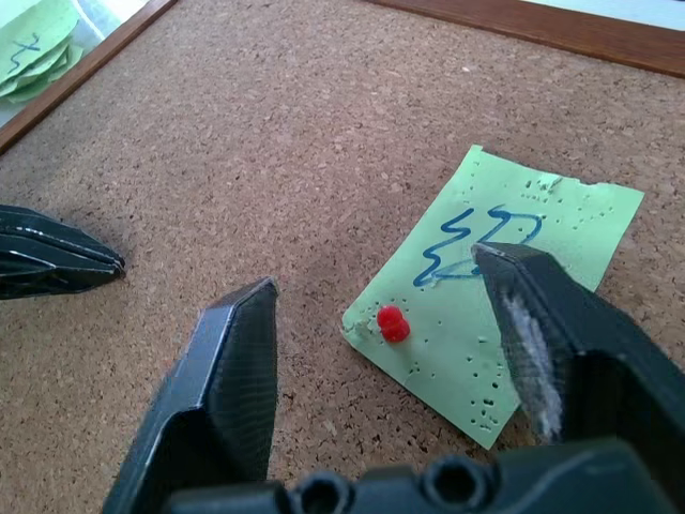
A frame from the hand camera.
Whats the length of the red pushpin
Around 1.2 centimeters
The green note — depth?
Around 11.7 centimeters
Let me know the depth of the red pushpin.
Around 11.4 centimeters
